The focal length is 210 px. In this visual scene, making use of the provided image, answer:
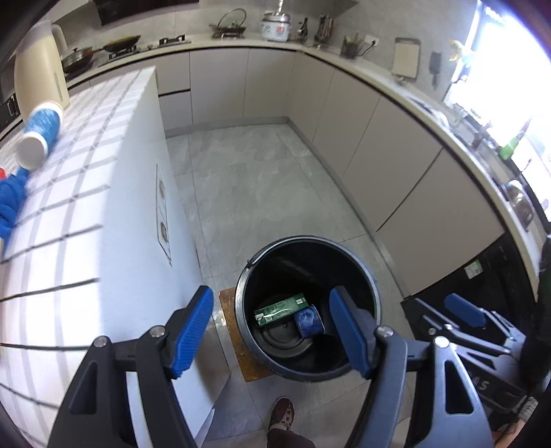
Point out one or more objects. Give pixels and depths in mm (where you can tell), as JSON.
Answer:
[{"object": "green carton", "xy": [281, 307], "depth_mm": 478}, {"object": "cream kettle", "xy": [39, 79]}, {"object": "black bin", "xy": [310, 270], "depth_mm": 456}]

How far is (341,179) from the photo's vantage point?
1375mm

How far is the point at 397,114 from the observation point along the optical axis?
0.762 metres

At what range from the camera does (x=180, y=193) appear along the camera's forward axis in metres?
1.257

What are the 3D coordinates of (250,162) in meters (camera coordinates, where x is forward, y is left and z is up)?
(1.486, 0.134, 0.530)

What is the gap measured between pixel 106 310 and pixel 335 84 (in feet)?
4.932

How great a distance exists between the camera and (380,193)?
1.066 meters

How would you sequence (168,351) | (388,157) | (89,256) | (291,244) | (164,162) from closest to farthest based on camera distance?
(168,351) → (89,256) → (291,244) → (164,162) → (388,157)

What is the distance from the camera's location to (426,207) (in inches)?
30.83

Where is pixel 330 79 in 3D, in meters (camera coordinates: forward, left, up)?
(1.081, -0.413, 1.035)

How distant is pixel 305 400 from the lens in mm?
741

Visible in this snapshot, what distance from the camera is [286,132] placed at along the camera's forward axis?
177.7cm

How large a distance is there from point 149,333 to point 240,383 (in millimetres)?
929

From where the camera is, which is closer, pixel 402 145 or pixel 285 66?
pixel 402 145

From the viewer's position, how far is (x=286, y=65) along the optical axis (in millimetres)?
1306

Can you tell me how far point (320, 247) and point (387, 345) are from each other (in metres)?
0.334

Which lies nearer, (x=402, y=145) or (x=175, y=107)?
(x=402, y=145)

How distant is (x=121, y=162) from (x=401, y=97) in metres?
1.096
